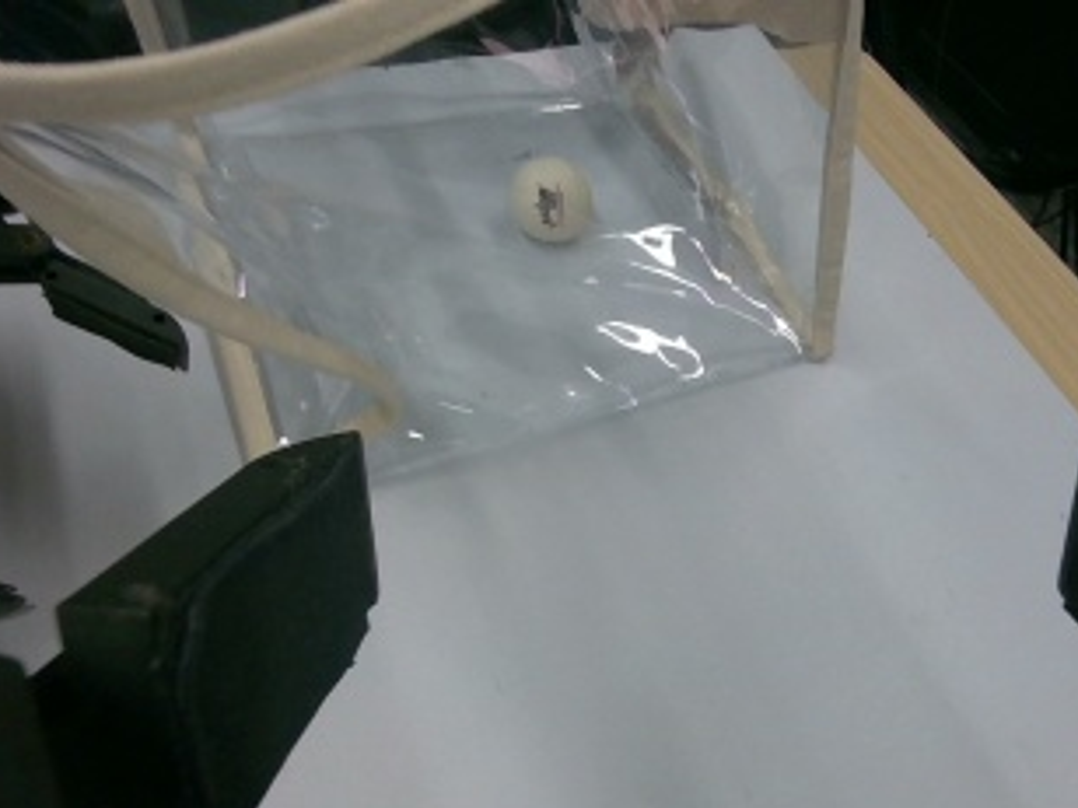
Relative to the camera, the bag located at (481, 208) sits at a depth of 37.5 cm.
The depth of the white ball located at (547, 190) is 34.0 cm.
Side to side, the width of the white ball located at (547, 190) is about 3.6 cm.
